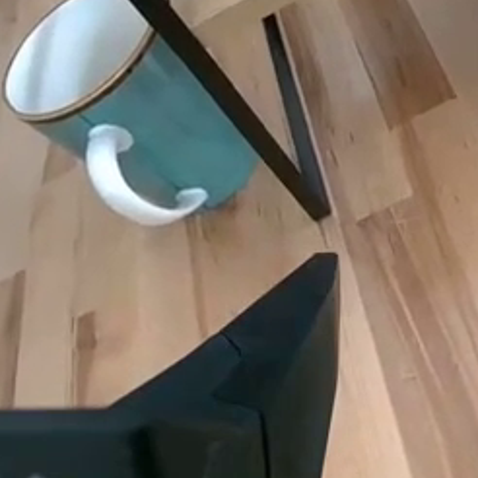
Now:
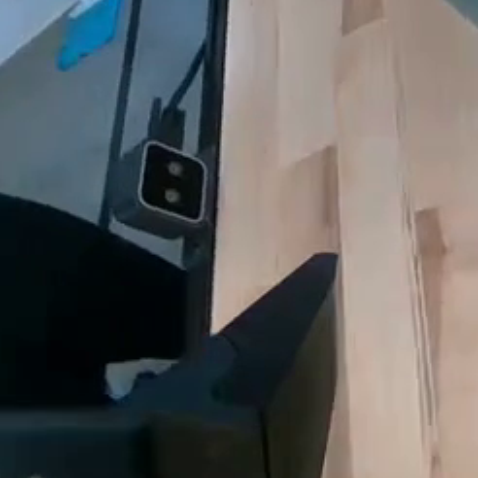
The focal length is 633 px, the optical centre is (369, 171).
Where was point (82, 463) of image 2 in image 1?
on the gripper
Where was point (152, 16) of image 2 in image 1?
out of view
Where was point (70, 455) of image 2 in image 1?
on the gripper
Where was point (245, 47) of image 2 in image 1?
out of view
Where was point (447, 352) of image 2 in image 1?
hidden
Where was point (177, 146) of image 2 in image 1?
out of view
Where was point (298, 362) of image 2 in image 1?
on the gripper
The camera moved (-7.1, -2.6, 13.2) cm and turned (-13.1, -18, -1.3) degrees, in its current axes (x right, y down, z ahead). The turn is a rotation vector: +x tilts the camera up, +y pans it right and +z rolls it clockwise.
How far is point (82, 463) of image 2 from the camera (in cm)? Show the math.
Match in image 1: it moves with the camera, so can't triangulate
Estimated depth ≈ 3.5 cm
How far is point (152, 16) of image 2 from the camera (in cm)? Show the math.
Match in image 1: out of view, so can't triangulate
Estimated depth ≈ 244.4 cm
